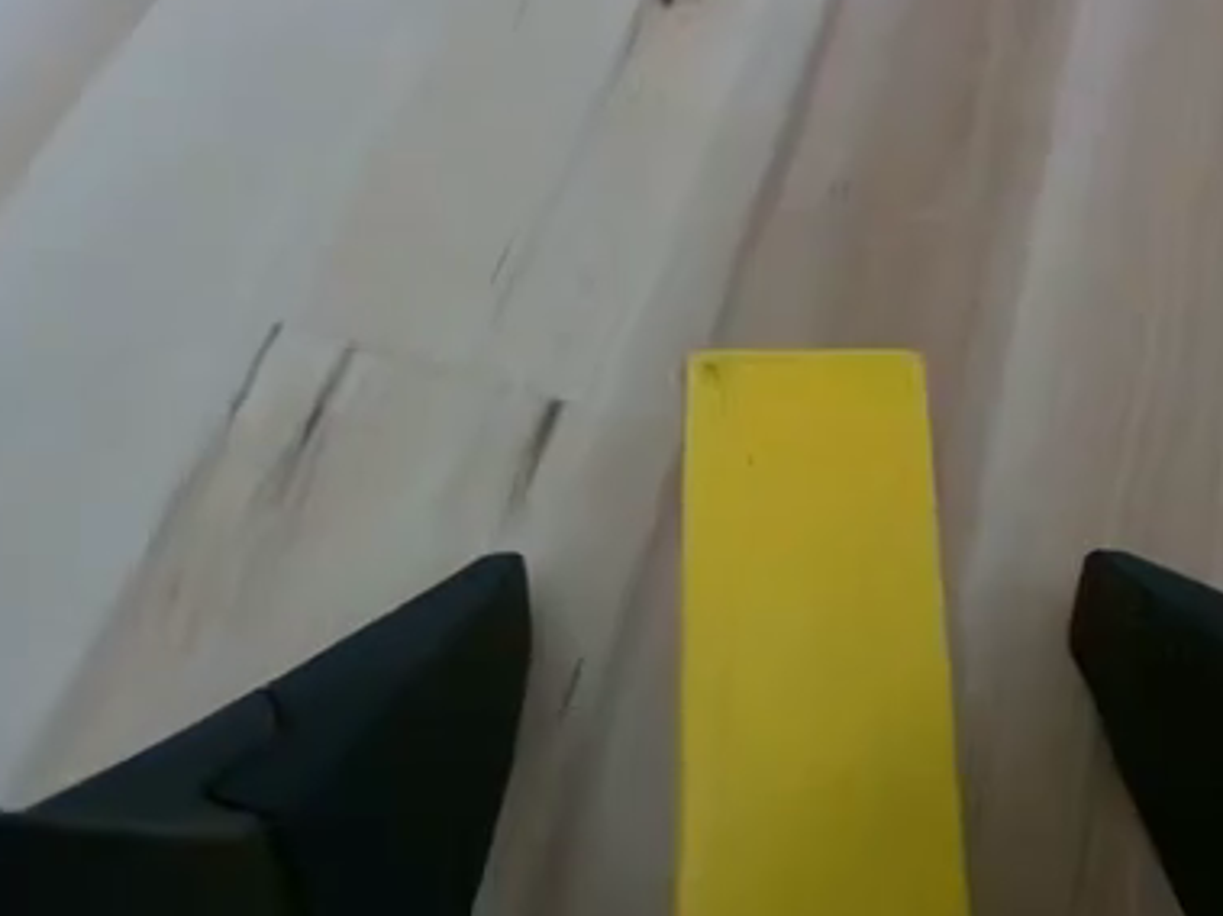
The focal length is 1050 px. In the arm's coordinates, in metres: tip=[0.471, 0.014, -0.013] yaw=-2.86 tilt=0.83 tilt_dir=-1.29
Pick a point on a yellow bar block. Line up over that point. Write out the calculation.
Yellow bar block: pixel (814, 678)
Going straight down, the gripper lands at: (807, 606)
Gap right in the image ≈ -0.001 m
Gap up in the image ≈ -0.012 m
Image right, in the arm's axes = (cos(yaw), sin(yaw)) = (cos(-2.86), sin(-2.86)) = (-0.961, -0.278)
Image up, in the arm's axes = (-sin(yaw), cos(yaw)) = (0.278, -0.961)
Move = gap right × image right + gap up × image up = -0.001 × (-0.961, -0.278) + (-0.012) × (0.278, -0.961) = (-0.002, 0.012) m
Goal = tip + move = (0.471, 0.014) + (-0.002, 0.012) = (0.469, 0.026) m
Distance to move = √((-0.002)² + 0.012²) = 0.012 m
Lined up before the move (within 0.02 m)? 0.012 < 0.02, so yes
